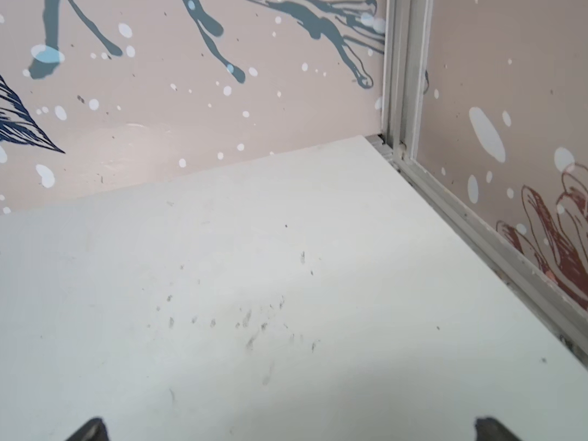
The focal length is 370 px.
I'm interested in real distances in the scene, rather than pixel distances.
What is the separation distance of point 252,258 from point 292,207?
0.08 m

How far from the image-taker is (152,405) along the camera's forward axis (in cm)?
23.0

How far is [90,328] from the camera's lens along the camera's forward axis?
11.01 inches

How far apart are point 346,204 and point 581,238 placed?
0.20 metres

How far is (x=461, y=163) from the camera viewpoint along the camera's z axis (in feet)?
1.48

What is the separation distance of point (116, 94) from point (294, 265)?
31.5 cm

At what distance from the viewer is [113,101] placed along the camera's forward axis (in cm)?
45.5

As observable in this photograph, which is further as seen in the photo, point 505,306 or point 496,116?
point 496,116

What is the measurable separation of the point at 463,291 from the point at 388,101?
0.33 metres

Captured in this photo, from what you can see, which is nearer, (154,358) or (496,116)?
(154,358)

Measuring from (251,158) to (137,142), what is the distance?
15.3 centimetres

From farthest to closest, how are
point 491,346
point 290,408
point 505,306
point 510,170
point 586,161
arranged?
point 510,170 > point 586,161 > point 505,306 > point 491,346 > point 290,408

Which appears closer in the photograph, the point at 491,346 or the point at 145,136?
the point at 491,346

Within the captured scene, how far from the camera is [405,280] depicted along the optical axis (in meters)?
0.30

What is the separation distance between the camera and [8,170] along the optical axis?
454mm

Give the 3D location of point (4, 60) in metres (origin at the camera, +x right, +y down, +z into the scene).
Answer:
(-0.327, -0.167, 0.407)

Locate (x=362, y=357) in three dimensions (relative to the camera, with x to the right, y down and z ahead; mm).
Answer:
(47, 87, 250)

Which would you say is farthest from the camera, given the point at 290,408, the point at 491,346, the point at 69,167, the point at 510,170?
the point at 69,167

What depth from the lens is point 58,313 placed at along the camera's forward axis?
29.3 centimetres

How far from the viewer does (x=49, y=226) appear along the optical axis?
1.282 ft

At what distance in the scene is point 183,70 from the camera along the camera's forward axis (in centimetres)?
46.2

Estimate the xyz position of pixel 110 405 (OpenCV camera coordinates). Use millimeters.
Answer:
(-118, 111, 230)

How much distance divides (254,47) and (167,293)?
1.040ft
